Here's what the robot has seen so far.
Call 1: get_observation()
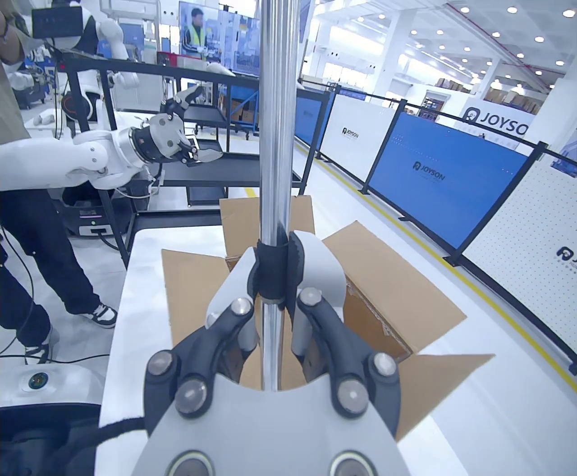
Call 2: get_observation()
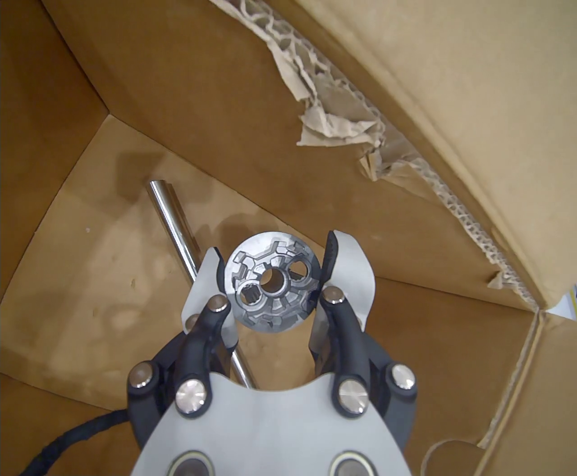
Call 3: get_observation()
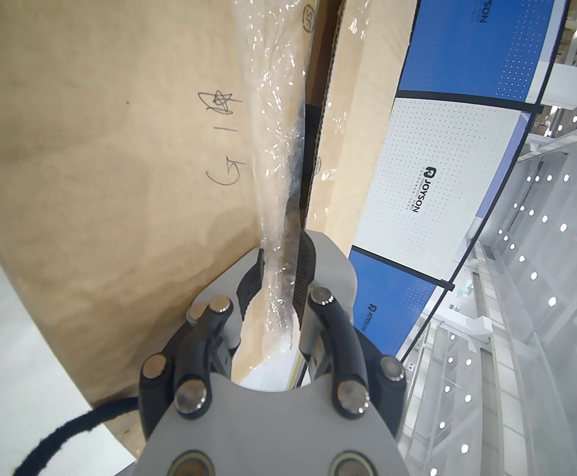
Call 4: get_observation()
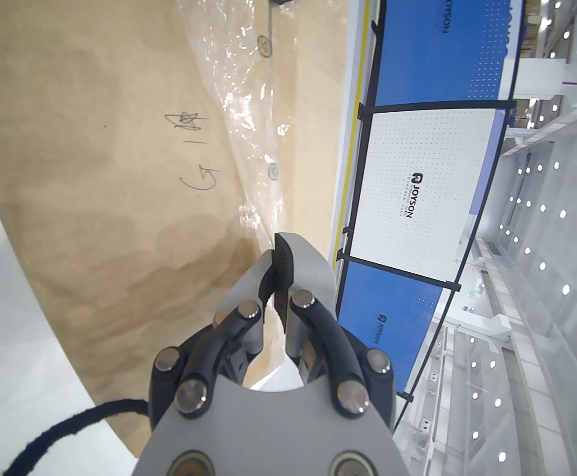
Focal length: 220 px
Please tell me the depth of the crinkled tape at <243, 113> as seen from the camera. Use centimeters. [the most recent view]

12.5 cm

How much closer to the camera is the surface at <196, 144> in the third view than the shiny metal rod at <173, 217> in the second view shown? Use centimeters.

9.3 cm

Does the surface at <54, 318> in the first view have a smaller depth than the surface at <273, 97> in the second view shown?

no

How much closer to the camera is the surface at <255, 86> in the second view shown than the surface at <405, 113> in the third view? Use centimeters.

168.5 cm

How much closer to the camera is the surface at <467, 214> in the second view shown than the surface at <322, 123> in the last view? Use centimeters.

10.6 cm

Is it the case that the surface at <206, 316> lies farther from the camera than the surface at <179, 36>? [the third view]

yes

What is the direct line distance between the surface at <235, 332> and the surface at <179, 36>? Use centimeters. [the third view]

10.2 cm

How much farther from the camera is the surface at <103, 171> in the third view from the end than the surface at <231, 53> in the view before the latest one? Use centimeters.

8.9 cm

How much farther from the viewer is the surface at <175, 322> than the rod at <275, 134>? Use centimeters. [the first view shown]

18.9 cm

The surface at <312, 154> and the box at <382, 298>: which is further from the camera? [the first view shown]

the surface at <312, 154>

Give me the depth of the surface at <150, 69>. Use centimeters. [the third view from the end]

8.6 cm

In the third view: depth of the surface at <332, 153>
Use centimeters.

13.5 cm

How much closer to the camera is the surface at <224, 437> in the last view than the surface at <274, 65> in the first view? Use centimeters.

3.0 cm

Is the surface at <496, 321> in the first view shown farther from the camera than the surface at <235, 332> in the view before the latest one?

yes

